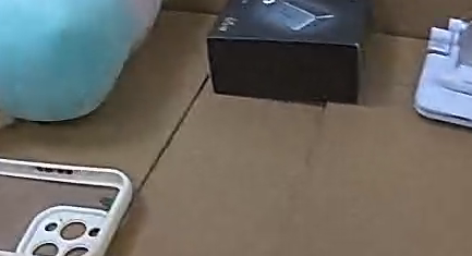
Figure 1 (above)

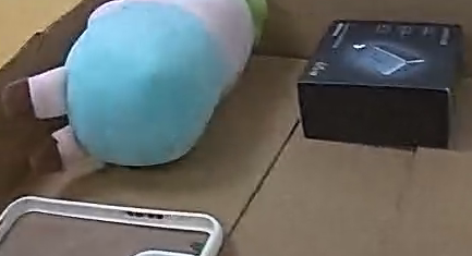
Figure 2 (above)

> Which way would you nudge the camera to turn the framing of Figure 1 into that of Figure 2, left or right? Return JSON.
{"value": "left"}
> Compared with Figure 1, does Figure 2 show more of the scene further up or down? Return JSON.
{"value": "up"}
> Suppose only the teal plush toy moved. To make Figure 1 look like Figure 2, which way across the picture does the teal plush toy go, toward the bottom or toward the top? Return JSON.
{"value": "toward the bottom"}
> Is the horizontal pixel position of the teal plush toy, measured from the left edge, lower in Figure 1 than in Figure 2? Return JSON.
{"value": "yes"}
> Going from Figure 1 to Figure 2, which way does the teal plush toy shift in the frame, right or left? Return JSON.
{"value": "right"}
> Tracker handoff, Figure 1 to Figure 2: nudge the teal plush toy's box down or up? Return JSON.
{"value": "down"}
